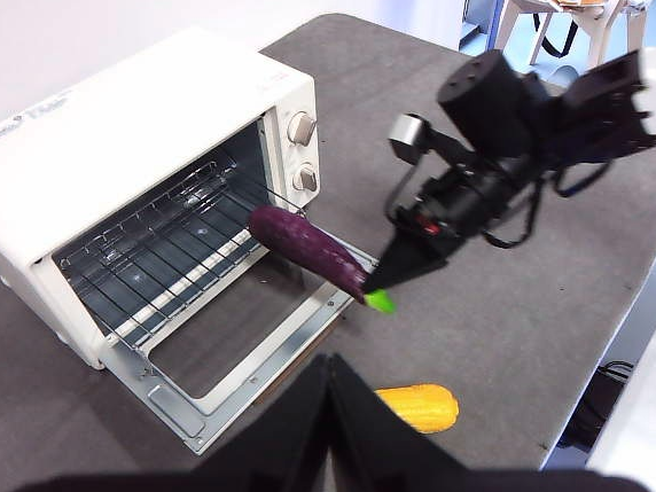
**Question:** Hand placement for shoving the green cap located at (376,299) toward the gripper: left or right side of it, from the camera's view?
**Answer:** Right.

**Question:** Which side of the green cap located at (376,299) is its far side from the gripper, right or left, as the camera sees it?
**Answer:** Right.

